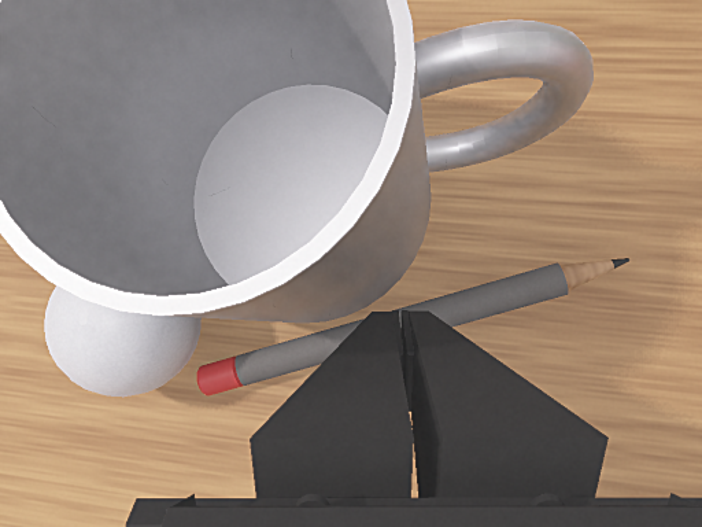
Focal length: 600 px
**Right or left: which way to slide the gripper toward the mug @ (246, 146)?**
Left

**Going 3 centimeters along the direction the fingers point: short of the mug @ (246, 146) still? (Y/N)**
Y

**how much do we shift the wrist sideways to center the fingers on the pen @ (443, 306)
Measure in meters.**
Right by 0.014 meters

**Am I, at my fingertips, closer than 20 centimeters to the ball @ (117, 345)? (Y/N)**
Y

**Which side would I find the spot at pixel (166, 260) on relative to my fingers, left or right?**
Left

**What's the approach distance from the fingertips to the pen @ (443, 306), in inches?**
Around 0.9 inches

